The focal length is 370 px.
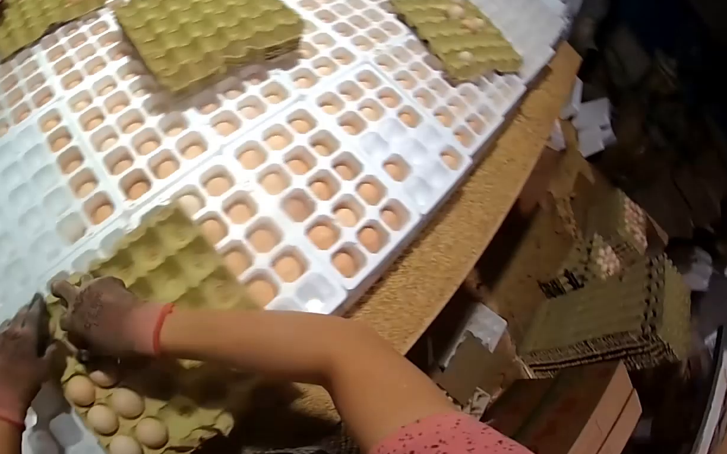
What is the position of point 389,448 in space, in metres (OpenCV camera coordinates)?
(0.026, 0.152, 0.219)

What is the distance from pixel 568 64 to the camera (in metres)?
1.174

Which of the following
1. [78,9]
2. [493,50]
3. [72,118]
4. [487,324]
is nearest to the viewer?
[72,118]

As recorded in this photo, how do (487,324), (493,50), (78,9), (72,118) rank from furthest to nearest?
1. (487,324)
2. (493,50)
3. (78,9)
4. (72,118)

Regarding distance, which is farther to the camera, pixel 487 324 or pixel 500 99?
pixel 487 324

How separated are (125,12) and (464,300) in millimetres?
1448

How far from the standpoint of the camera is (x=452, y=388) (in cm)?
128.9

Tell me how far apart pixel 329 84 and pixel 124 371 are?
589 mm

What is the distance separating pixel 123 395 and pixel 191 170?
346mm

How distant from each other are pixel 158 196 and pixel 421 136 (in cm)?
47.3

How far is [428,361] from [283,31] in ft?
4.076

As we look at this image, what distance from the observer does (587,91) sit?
191.2 centimetres

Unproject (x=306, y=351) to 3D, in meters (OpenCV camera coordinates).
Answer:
(-0.042, 0.102, 0.286)

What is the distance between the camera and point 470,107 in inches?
29.42

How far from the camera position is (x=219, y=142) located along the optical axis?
0.538 meters

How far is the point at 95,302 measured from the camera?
11.34 inches

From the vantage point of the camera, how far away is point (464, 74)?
0.762 metres

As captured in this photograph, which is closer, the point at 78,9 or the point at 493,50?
the point at 78,9

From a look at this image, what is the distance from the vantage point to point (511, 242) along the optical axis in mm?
1740

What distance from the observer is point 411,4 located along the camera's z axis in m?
0.777

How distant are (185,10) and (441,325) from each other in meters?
1.333

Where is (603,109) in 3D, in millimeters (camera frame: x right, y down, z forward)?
(1593, -665, 1881)
